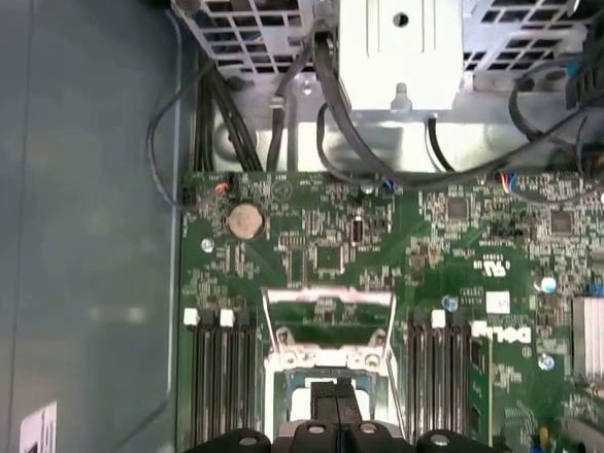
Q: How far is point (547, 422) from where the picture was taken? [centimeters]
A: 22.2 centimeters
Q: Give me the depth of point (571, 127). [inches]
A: 8.9 inches
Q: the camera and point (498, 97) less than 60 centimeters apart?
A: yes
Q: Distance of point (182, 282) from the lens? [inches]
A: 9.7 inches
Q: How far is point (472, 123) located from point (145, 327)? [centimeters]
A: 22.2 centimeters
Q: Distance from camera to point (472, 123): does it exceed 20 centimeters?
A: yes
